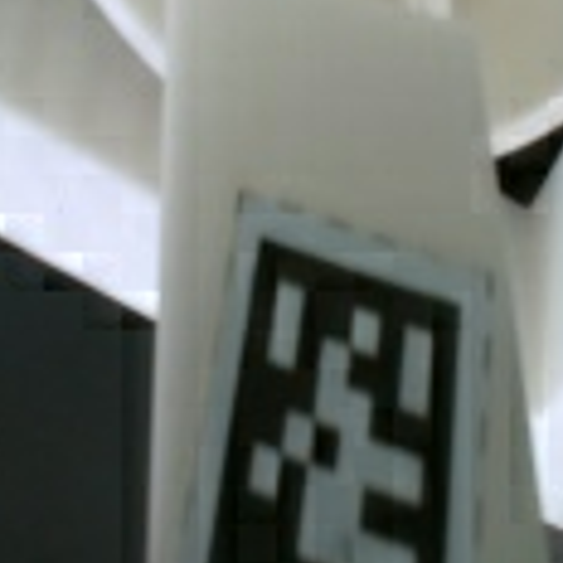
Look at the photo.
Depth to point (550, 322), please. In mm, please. 146 millimeters
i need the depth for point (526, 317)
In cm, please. 14.9 centimeters
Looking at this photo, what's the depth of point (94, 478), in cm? 23.4 centimeters
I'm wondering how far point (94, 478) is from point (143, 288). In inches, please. 4.2 inches
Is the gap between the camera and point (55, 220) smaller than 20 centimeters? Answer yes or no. yes
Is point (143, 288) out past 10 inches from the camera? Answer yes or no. no
